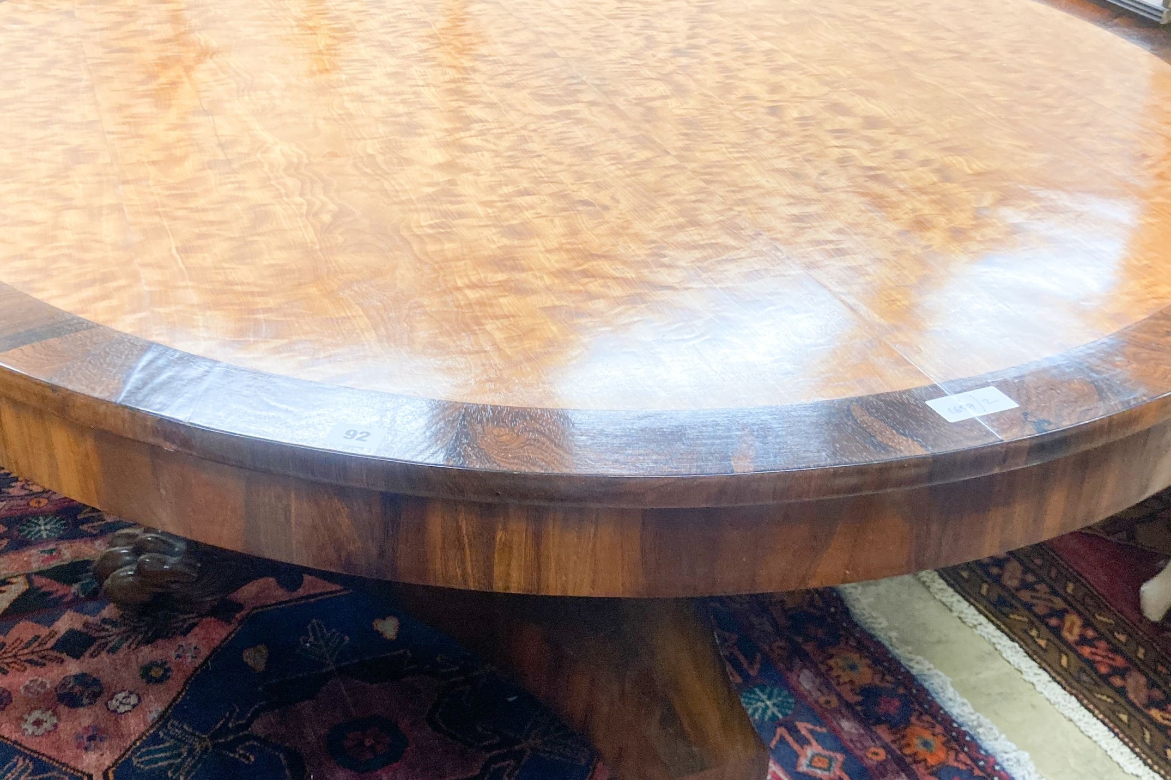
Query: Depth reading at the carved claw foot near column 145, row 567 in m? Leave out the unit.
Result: 2.03
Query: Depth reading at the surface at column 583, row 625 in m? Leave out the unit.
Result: 1.68
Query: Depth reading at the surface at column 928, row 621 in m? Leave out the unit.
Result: 2.16
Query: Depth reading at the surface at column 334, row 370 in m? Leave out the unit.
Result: 1.21
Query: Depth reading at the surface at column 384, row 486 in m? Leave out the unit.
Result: 1.14
